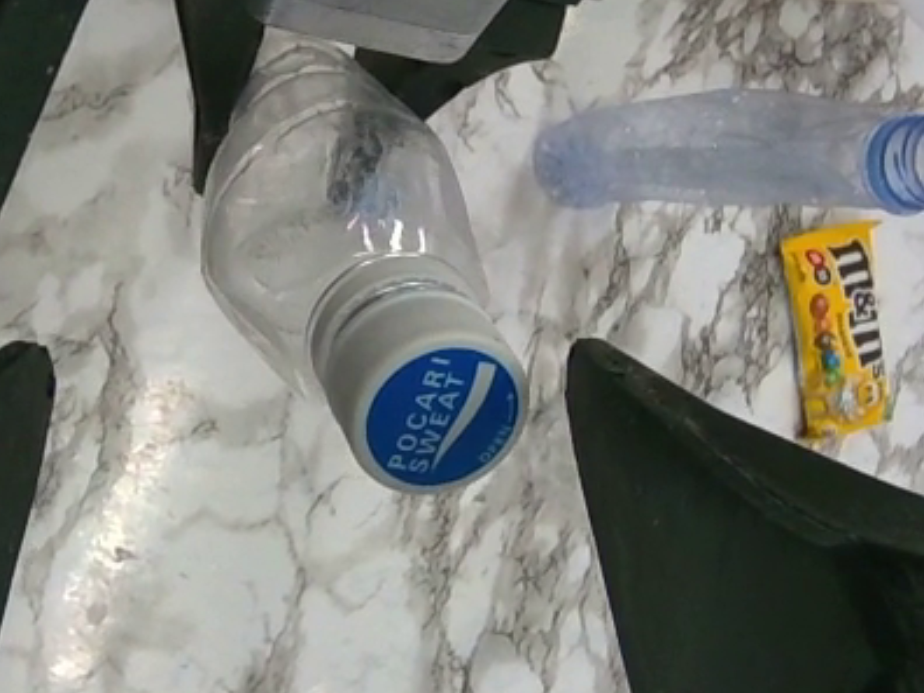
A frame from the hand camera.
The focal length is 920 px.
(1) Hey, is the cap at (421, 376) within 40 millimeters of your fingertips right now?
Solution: Yes
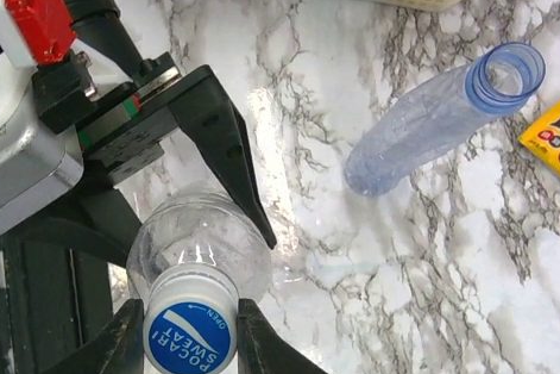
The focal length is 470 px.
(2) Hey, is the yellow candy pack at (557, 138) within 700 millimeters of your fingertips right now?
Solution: Yes
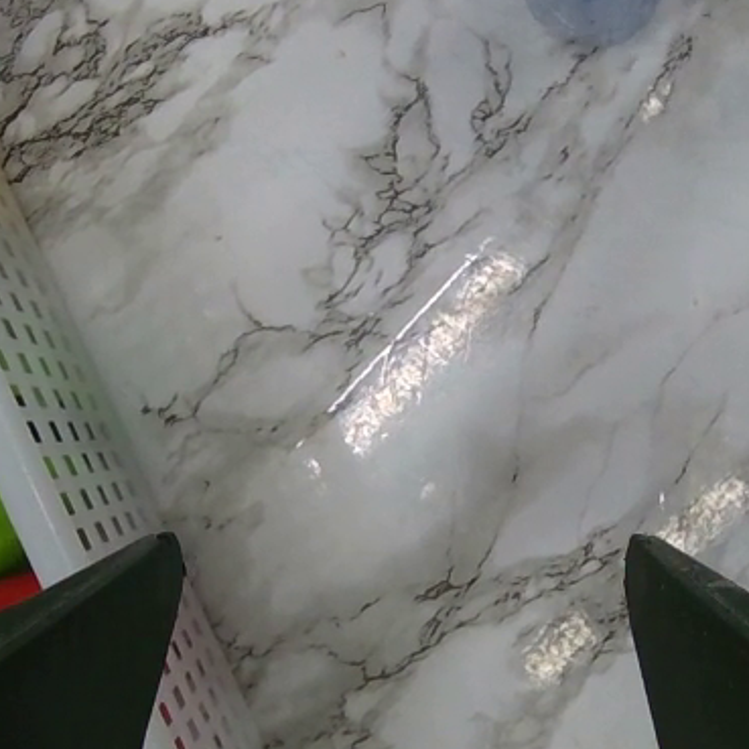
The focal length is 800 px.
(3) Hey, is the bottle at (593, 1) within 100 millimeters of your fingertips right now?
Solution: No
